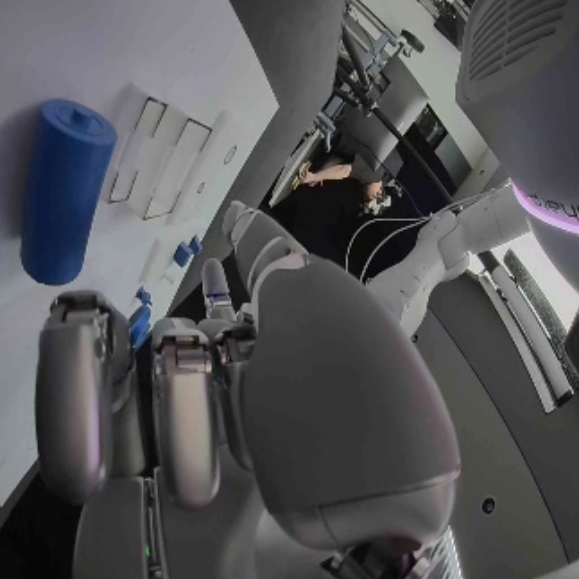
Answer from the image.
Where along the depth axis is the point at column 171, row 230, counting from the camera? Roughly 24.7 cm.
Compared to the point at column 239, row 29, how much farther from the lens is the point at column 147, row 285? 12.9 cm behind.
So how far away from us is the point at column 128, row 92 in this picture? It's about 9.3 cm away.
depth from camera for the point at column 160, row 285 Approximately 31.6 cm.
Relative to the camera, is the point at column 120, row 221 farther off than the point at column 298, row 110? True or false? false
